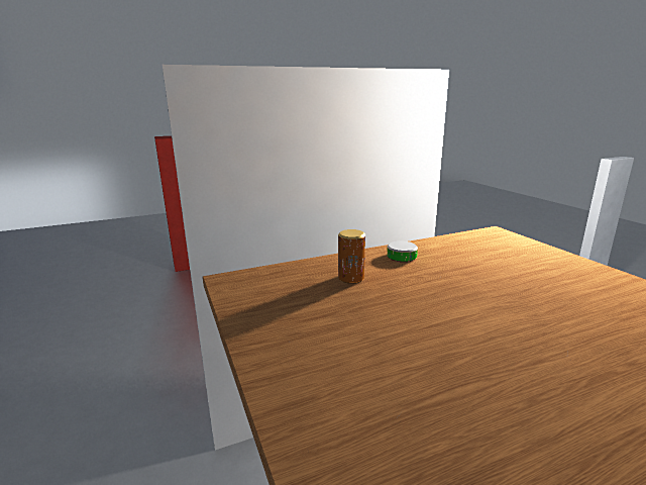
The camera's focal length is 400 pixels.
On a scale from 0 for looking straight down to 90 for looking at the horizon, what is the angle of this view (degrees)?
About 70°
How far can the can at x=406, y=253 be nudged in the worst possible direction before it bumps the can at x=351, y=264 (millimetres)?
About 134 millimeters
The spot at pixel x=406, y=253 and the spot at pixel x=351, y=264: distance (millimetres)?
About 208 millimeters
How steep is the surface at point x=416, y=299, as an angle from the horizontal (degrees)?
About 0°
